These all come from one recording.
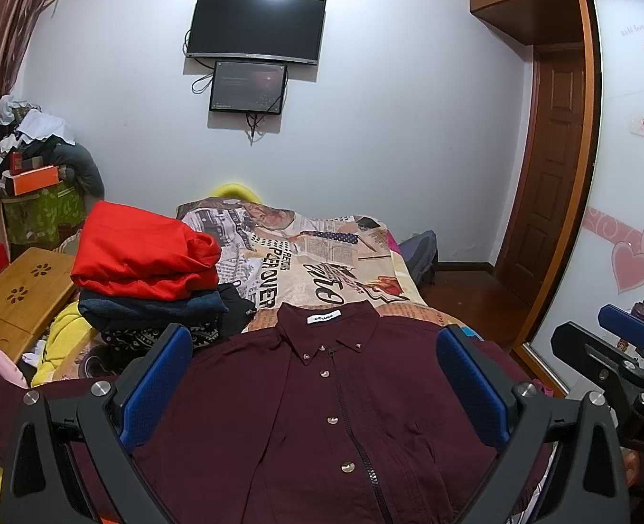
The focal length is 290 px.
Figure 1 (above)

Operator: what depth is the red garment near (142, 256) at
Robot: about 358mm
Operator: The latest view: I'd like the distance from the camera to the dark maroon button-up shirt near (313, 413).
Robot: about 328mm
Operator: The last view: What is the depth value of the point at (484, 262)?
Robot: about 2273mm
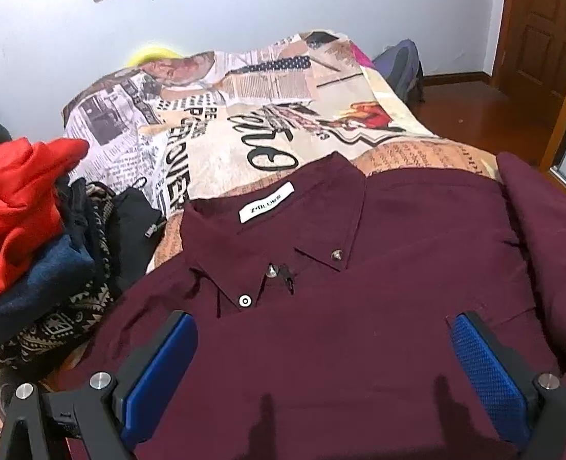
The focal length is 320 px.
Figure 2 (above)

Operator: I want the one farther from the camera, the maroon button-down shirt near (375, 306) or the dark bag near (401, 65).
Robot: the dark bag
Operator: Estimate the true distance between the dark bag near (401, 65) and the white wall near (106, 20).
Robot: about 1366mm
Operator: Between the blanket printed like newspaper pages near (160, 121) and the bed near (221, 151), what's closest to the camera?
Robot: the bed
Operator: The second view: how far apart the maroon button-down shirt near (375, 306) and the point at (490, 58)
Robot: about 2289mm
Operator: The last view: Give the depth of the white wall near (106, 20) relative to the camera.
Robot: about 971mm
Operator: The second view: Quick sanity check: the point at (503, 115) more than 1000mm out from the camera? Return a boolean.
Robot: true
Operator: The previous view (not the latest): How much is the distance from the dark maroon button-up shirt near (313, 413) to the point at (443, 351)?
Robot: about 275mm
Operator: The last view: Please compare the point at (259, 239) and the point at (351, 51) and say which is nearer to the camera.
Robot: the point at (259, 239)
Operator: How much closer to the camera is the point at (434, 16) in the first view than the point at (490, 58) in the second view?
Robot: 280mm
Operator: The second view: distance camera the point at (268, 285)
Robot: about 261mm
